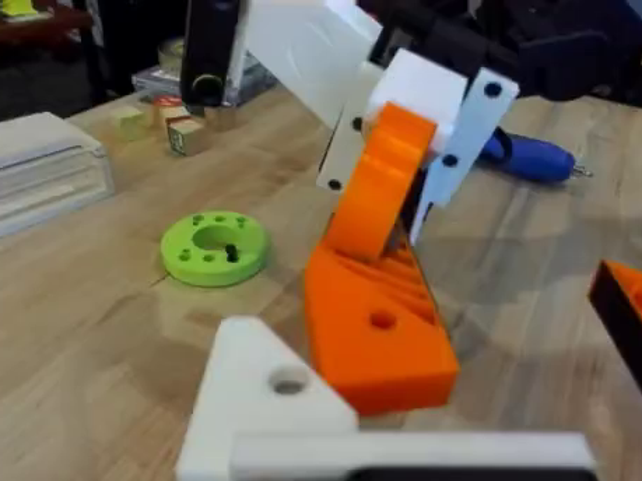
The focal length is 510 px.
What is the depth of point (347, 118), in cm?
24.2
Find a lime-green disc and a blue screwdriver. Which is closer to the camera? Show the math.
Lime-green disc: pixel (216, 239), depth ≈ 45.6 cm
Blue screwdriver: pixel (523, 155), depth ≈ 58.3 cm
Depths: 45.6 < 58.3
Closer: lime-green disc
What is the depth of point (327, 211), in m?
0.518
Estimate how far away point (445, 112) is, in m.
0.184
